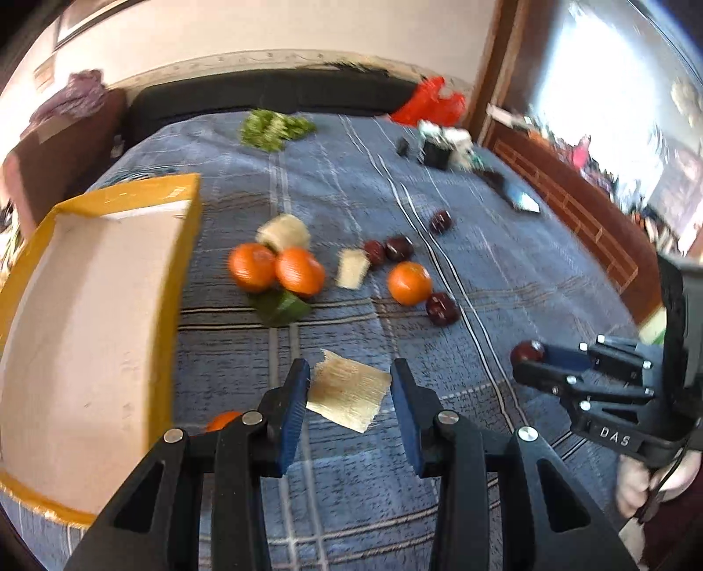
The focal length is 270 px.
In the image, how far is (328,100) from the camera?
1182mm

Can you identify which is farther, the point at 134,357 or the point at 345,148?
the point at 345,148

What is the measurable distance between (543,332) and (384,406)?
186 mm

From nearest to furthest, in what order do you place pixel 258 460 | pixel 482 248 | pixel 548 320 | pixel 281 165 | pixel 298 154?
pixel 258 460
pixel 548 320
pixel 482 248
pixel 281 165
pixel 298 154

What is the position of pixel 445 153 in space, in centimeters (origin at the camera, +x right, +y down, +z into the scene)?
(16.5, -24.7, 40.1)

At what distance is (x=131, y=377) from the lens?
132 millimetres

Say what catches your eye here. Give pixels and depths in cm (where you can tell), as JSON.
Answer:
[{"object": "small orange", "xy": [221, 420]}, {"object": "yellow tray", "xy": [174, 307], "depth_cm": 15.5}, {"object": "clutter", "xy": [444, 143], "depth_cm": 40.2}]

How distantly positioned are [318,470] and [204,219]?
257 millimetres

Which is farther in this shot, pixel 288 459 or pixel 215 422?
pixel 215 422

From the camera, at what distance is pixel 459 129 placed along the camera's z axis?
1.419 m

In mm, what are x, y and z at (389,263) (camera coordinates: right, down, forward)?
(36, -29, 246)

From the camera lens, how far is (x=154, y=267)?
196 mm

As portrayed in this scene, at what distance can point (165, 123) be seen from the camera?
100.2cm

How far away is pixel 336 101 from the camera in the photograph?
1.190 meters

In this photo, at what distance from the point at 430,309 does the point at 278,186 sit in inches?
9.08

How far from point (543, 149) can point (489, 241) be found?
991 mm

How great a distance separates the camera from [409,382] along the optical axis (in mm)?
102

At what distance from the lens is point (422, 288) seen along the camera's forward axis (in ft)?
0.662
